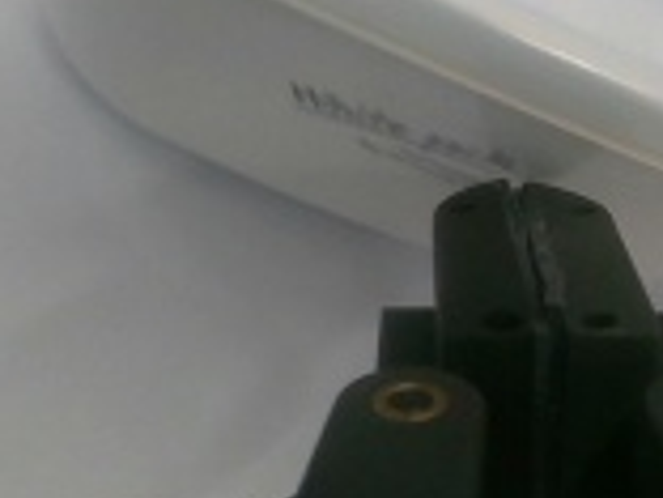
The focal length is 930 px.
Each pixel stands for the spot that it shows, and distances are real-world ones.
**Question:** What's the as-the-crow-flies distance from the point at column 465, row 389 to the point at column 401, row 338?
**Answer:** 0.016 metres.

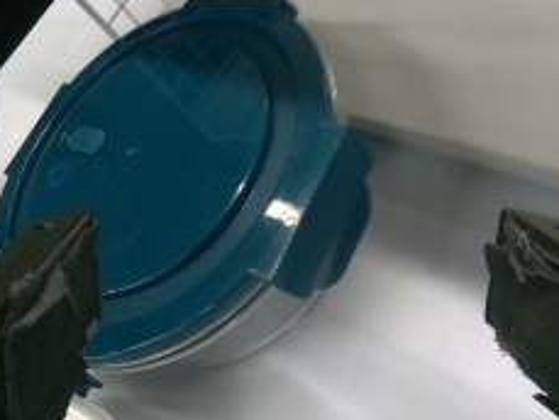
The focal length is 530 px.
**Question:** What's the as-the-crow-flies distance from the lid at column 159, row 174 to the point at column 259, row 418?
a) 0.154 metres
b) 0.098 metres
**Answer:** b)

